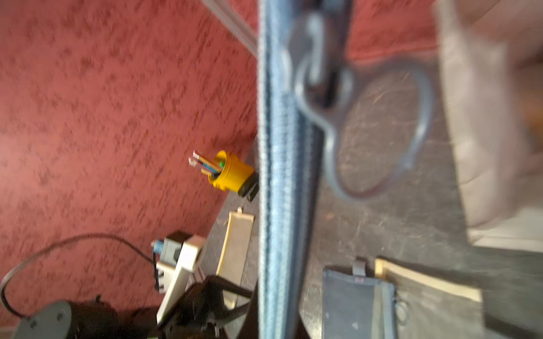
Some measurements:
Input: How far does point x=92, y=263 sit from point x=45, y=223?
A) 16 cm B) 4 cm C) 8 cm
Output: A
Input: Work out how far point x=103, y=83 is from the camera's viewpoint.
A) 48 cm B) 27 cm C) 15 cm
Output: A
Input: What depth does the camera see point x=184, y=292 at?
A) 18 cm B) 36 cm C) 25 cm D) 51 cm
Output: C
Input: Would you say point x=93, y=270 or point x=166, y=313 is farther from the camera?
A) point x=93, y=270 B) point x=166, y=313
Output: A
Input: Who's farther from the camera here, point x=420, y=287 or point x=92, y=263?
A) point x=420, y=287 B) point x=92, y=263
Output: B
